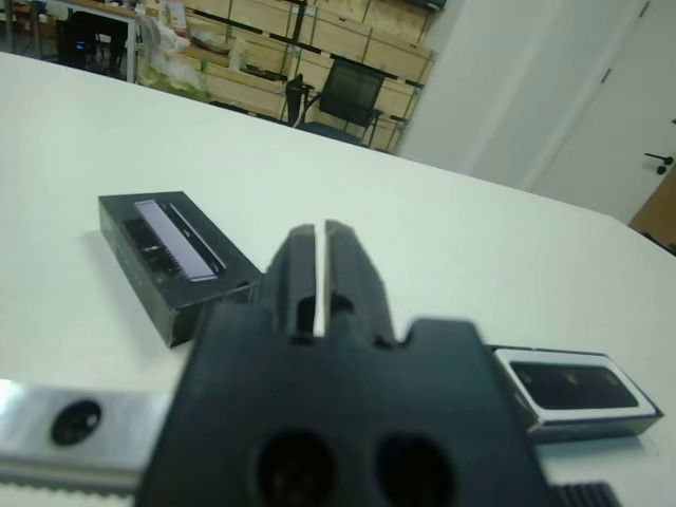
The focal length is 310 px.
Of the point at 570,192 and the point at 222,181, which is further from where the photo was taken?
the point at 570,192

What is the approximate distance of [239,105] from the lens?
2.44 meters

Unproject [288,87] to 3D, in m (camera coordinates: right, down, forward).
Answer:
(-0.213, -1.165, 2.163)

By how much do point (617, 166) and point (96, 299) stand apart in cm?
302.7

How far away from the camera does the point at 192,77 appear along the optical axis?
212.4cm

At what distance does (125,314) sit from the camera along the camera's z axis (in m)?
0.16

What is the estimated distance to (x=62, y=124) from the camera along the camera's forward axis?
0.33 meters

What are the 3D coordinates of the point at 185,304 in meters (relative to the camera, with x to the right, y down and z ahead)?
(-0.060, 0.022, 0.140)

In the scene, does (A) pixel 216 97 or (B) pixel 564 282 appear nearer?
(B) pixel 564 282

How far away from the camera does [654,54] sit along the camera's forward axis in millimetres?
1989

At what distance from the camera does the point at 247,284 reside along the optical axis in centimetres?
16.5

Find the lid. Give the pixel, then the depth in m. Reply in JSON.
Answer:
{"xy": [174, 252], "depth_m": 0.168}

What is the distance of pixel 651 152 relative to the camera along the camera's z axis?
194.3cm

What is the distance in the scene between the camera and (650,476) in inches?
6.24

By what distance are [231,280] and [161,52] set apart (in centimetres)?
256.7

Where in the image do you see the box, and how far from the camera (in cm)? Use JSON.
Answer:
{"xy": [576, 392], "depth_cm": 17.1}

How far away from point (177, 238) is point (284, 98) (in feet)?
8.46

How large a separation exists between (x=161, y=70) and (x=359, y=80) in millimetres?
1355

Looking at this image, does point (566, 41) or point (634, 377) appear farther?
point (566, 41)
